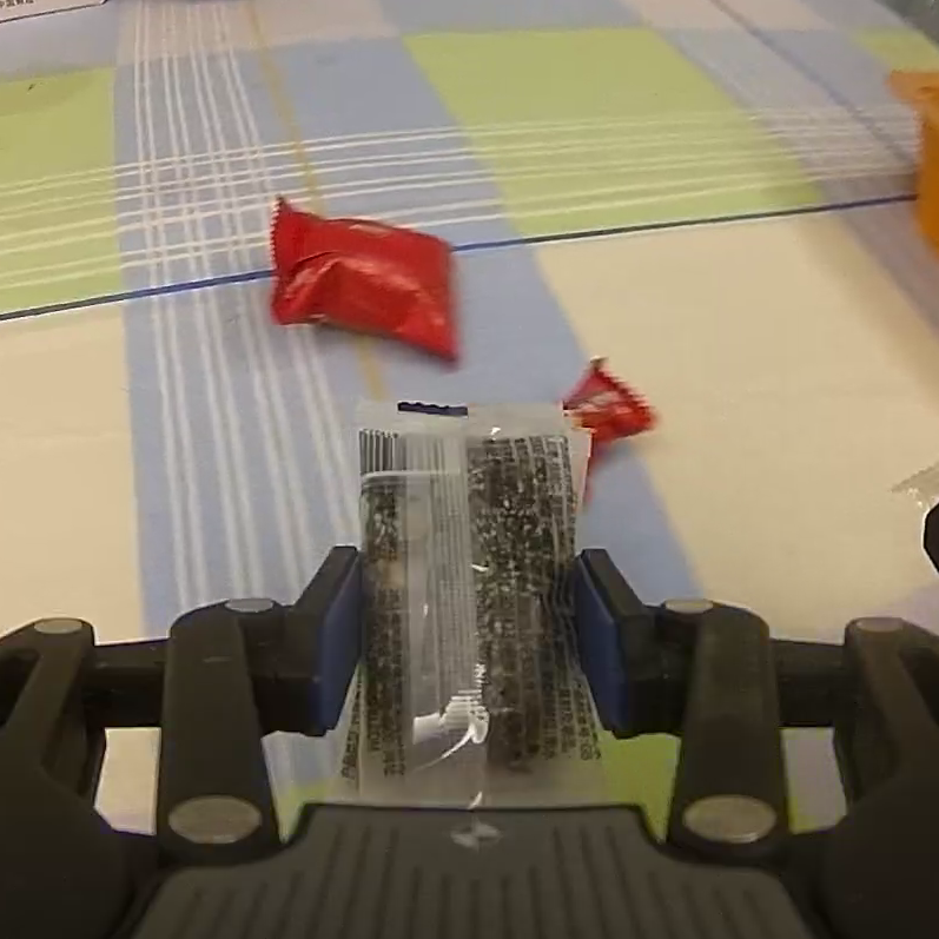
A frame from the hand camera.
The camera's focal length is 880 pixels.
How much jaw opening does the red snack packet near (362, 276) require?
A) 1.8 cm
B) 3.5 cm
B

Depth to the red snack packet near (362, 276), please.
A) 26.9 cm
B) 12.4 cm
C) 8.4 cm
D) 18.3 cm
A

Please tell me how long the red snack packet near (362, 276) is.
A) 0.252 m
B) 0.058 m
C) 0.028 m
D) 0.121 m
B

